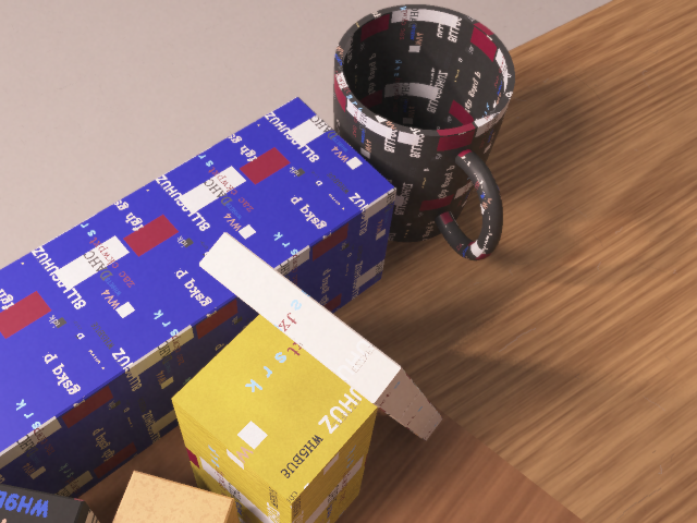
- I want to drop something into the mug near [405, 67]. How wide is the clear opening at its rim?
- Around 8.0 centimeters.
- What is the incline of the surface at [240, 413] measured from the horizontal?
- Around 0 deg.
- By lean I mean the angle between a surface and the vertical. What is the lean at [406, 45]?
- Around 2 deg.
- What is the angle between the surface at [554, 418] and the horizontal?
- Around 0 deg.
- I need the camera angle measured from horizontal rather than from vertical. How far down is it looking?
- Around 58 deg.
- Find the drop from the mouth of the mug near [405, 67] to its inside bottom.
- Around 9.6 centimeters.
